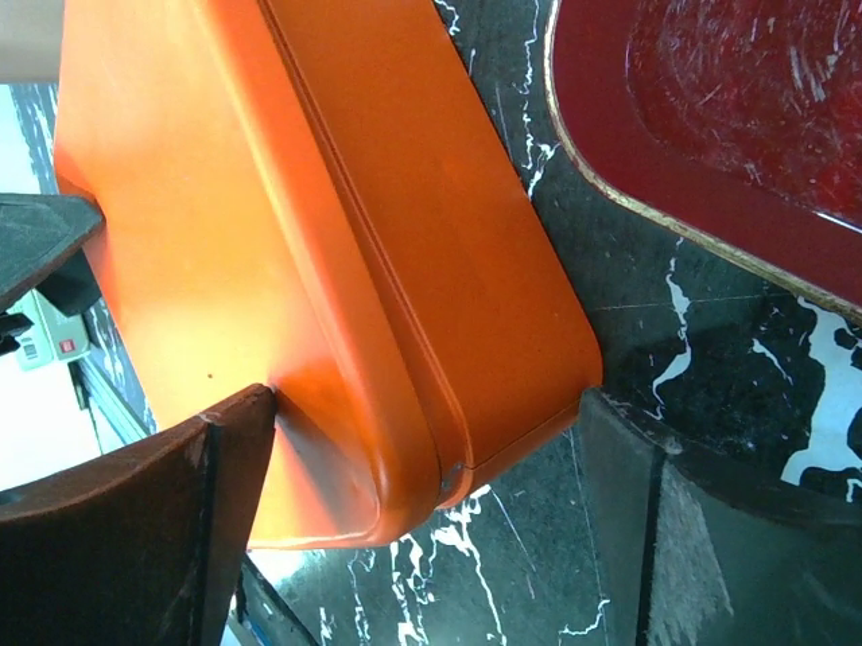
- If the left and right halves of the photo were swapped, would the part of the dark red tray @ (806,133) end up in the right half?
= no
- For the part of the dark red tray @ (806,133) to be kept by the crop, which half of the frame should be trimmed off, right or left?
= left
